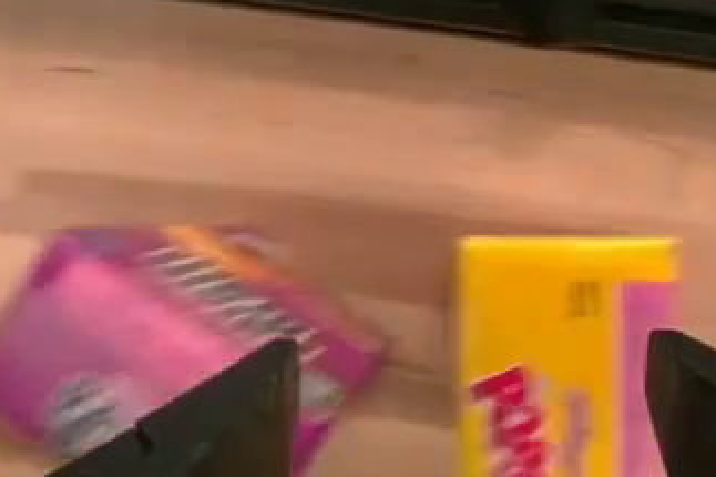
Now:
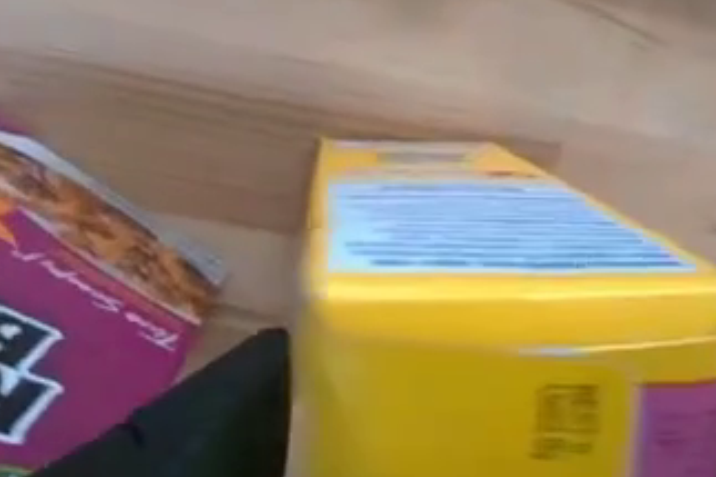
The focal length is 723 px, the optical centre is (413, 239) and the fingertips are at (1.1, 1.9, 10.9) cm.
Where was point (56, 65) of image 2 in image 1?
[285, 197]
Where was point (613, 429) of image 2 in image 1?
[609, 304]
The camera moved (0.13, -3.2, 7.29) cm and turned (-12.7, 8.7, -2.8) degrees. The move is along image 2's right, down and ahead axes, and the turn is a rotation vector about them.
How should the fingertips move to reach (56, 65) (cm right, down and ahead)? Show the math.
Match in image 1: (285, 197)
Lens distortion: small
Corrected for the turn = (285, 197) rotated by (12.7, -8.7, 2.8) degrees = (166, 16)
Parallax in x = 166 - 56 = 110 px
Pixels from centre = 166 - 413 = -247 px
Depth = (focal length · move right - pixels from centre · move ahead) / parallax = (723 · 0.13 - (-247) · 7.29) / 110 = (93.99 - (-1800.63)) / 110 = 1894.62 / 110 = 17.2 cm
Right of the camera = (x - centre x) · depth / focal length = (56 - 413) · 17.2 / 723 = -8.5 cm
Down from the camera = (y - centre y) · depth / focal length = (65 - 239) · 17.2 / 723 = -4.1 cm
Offset = (right, down, depth) - fingertips = (-8.5, -4.1, 17.2) - (1.1, 1.9, 10.9) = (-9.6, -6.0, 6.3) cm
Would the fingertips close on that exact spot? no
